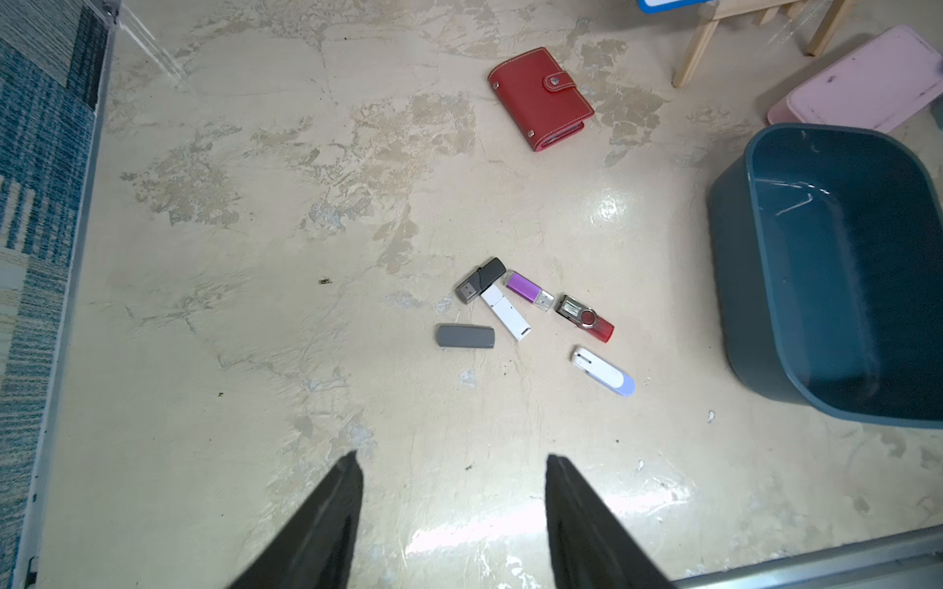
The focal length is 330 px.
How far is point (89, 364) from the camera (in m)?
0.308
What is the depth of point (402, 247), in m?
0.340
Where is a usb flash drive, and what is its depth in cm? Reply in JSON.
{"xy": [584, 359], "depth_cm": 31.0}
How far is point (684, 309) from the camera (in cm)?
32.7
